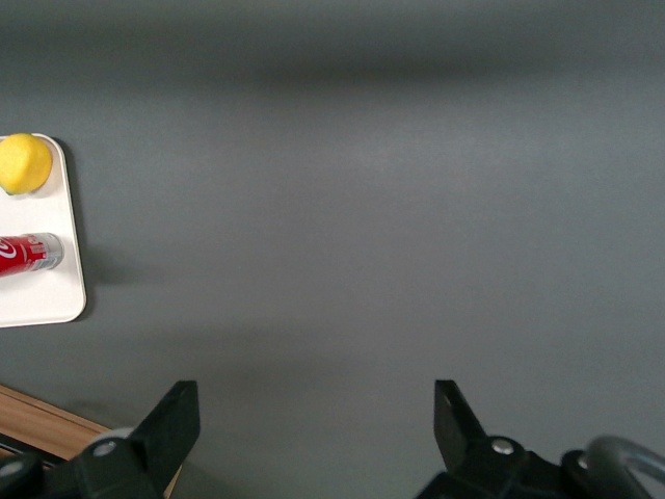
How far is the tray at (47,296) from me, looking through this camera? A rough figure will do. Its depth is about 570 millimetres.
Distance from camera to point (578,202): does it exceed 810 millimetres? no
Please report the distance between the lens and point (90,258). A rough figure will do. The camera is 568 millimetres from point (90,258).
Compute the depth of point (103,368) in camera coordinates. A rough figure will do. It's 582 millimetres away.
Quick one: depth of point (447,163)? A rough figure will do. Approximately 557 millimetres.
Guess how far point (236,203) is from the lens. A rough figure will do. The camera is 561 millimetres from point (236,203).
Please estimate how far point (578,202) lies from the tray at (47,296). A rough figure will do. Just about 770 millimetres.
